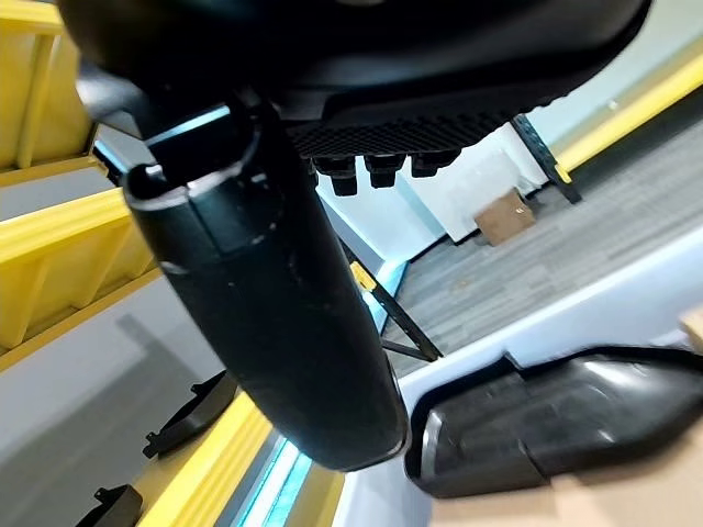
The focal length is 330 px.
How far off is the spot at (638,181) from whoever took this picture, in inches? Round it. 53
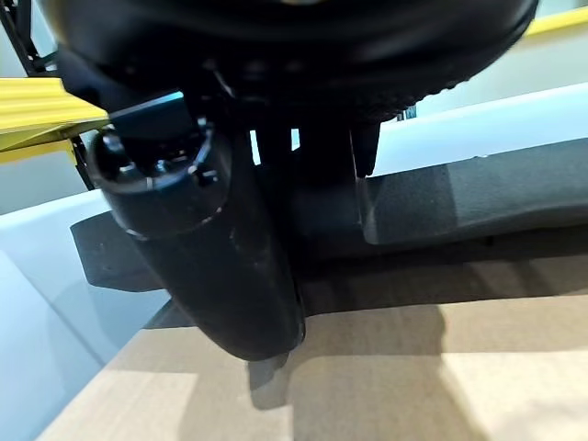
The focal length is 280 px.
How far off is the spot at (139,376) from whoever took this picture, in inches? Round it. 4
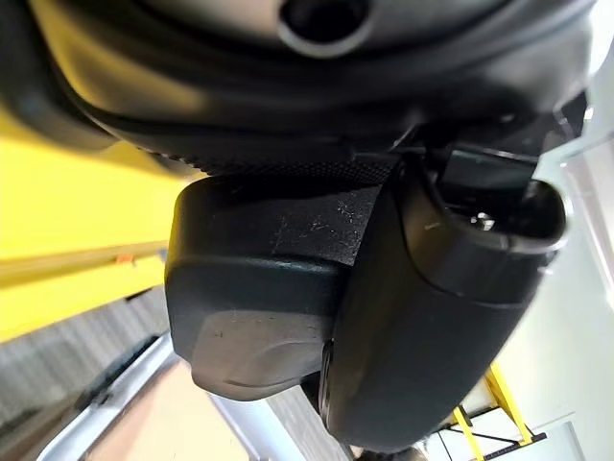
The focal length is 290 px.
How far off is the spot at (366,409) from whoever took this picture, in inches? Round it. 3
